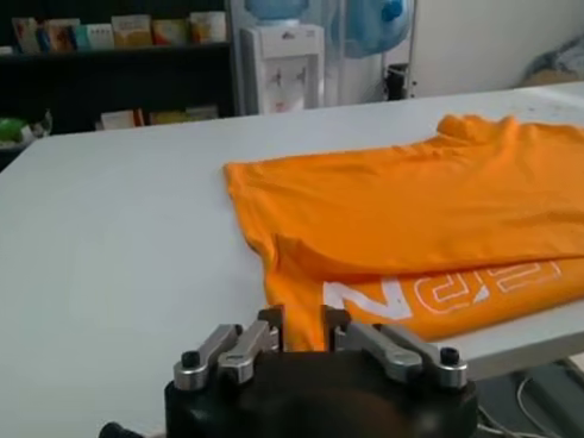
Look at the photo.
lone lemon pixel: No lone lemon in this image
estimated 3D distance, point (450, 273) to the bright orange short-sleeved T-shirt at (463, 219) (m): 0.088
